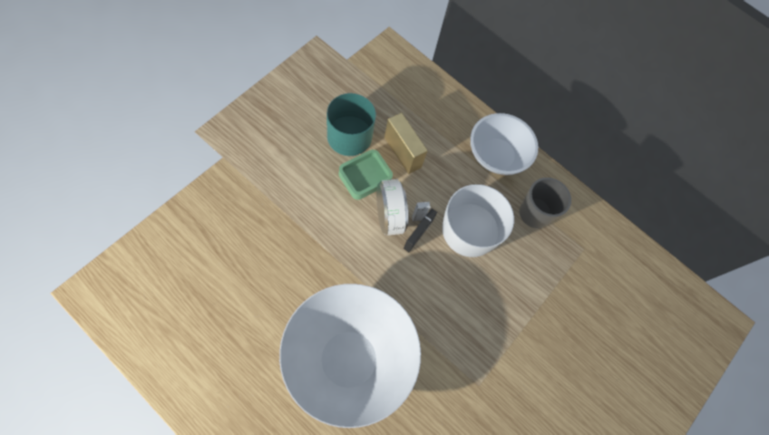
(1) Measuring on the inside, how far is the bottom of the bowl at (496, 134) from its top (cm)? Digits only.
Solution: 3.6
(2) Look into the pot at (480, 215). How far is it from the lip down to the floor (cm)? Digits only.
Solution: 5.9
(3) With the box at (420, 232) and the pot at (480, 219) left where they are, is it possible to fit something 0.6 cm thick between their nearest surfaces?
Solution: Yes
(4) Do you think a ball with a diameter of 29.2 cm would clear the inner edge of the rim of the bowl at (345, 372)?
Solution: No
